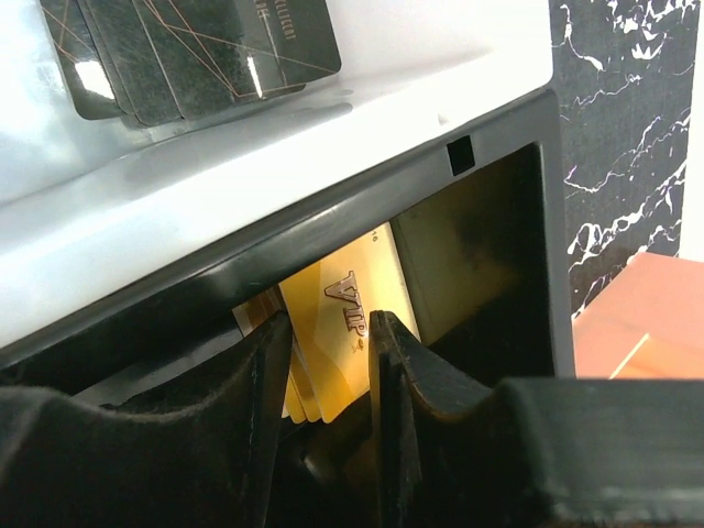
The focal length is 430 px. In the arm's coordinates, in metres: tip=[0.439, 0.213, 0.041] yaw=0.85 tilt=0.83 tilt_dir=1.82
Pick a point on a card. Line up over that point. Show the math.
Card: at (89, 87)
Going straight down, the gripper lands at: (316, 310)
Offset right in the picture ~ -0.064 m
Offset up in the picture ~ 0.069 m
Picture right, in the arm's axes = (cos(yaw), sin(yaw)) = (cos(0.85), sin(0.85)) = (0.660, 0.751)
Picture up, in the arm's axes = (-sin(yaw), cos(yaw)) = (-0.751, 0.660)
Move = offset right * picture right + offset up * picture up = -0.064 * (0.660, 0.751) + 0.069 * (-0.751, 0.660) = (-0.094, -0.003) m
Target = tip + move = (0.439, 0.213) + (-0.094, -0.003) = (0.345, 0.210) m
Distance to move = sqrt((-0.094)**2 + (-0.003)**2) = 0.094 m
Lined up before the move (within 0.02 m)? 0.094 >= 0.02, so no
